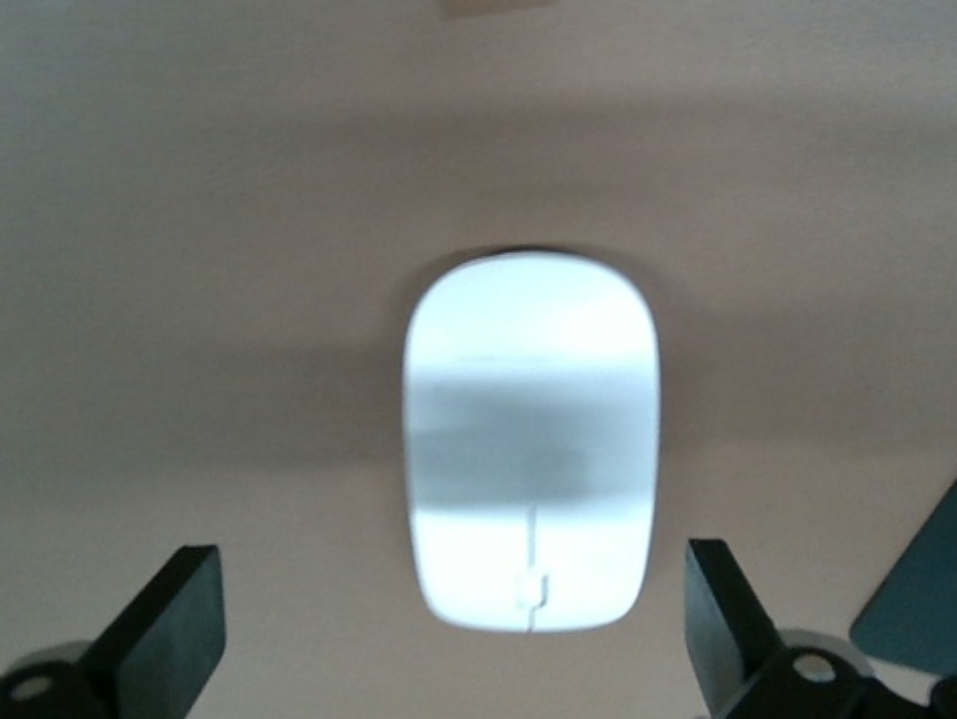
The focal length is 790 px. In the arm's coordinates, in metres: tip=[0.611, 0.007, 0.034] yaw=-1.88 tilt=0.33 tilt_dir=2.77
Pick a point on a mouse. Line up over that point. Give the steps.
Mouse: pixel (529, 465)
Going straight down, the gripper lands at: (466, 470)
Error right in the picture ~ 0.016 m
Error up in the picture ~ 0.001 m
Picture right, in the arm's axes = (cos(yaw), sin(yaw)) = (cos(-1.88), sin(-1.88)) = (-0.304, -0.953)
Picture up, in the arm's axes = (-sin(yaw), cos(yaw)) = (0.953, -0.304)
Move = error right * picture right + error up * picture up = 0.016 * (-0.304, -0.953) + 0.001 * (0.953, -0.304) = (-0.004, -0.016) m
Target = tip + move = (0.611, 0.007) + (-0.004, -0.016) = (0.607, -0.009) m
Length of the move = sqrt((-0.004)**2 + (-0.016)**2) = 0.016 m
Lined up to begin with (within 0.02 m)? 0.016 < 0.02, so yes
